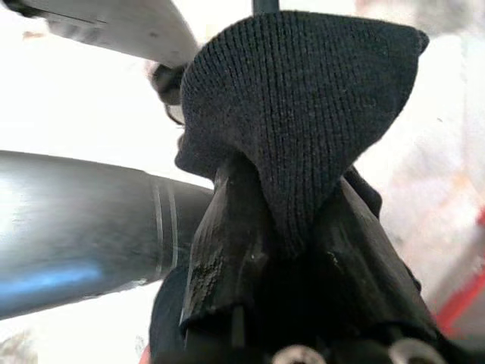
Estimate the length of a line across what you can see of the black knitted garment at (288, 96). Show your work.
Real size ≈ 3.9 cm
Edge pixels: (211, 41), (363, 150)
Size in the image = √((363 - 211)² + (150 - 41)²) = 187 px
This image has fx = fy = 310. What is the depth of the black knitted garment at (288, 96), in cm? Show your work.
Depth = focal length × real size / size in the image = 310 × 3.9 / 187 = 6.5 cm
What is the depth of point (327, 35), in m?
0.061
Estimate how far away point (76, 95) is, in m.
0.934
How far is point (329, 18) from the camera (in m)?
0.062
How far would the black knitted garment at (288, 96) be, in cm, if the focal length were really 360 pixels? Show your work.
Depth = focal length × real size / size in the image = 360 × 3.9 / 187 = 7.5 cm
